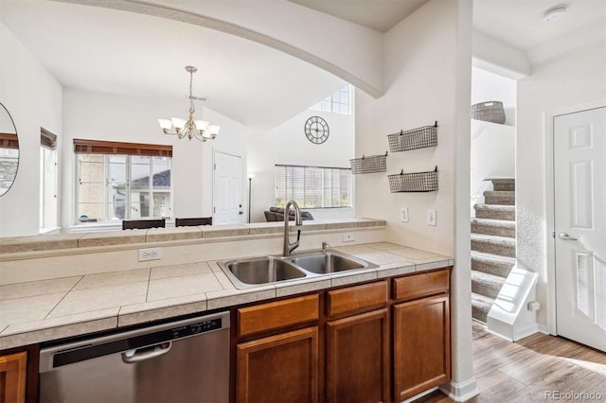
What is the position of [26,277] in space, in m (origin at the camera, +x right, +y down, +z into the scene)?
(-1.32, 0.36, 1.32)

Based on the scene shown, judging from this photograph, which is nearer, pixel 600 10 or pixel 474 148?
pixel 600 10

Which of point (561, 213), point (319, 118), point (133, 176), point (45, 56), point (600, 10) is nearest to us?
point (600, 10)

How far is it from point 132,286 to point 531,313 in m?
3.28

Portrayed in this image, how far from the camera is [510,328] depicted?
246 centimetres

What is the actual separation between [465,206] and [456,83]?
2.60 feet

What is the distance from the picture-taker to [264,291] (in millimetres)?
1232

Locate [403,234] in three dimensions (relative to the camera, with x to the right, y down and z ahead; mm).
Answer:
(786, 255, 2168)

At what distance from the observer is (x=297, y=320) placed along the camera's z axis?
1307 millimetres

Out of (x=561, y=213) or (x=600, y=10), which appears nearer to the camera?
(x=600, y=10)

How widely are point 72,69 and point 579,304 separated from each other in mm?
5888

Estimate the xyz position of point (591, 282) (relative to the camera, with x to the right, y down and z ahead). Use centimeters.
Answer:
(238, 67, 230)

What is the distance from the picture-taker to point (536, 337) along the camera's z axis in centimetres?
252

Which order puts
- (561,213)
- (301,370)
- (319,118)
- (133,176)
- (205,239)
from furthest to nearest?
(319,118) > (133,176) > (561,213) > (205,239) > (301,370)

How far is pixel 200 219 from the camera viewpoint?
3.16 metres

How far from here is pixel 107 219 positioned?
14.5 ft

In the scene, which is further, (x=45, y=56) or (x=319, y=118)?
(x=319, y=118)

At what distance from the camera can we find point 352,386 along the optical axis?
1460mm

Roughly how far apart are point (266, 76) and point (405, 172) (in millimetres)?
2365

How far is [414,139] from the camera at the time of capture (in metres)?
1.98

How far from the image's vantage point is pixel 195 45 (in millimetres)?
2855

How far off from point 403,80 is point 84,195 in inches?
188

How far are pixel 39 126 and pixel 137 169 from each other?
142cm
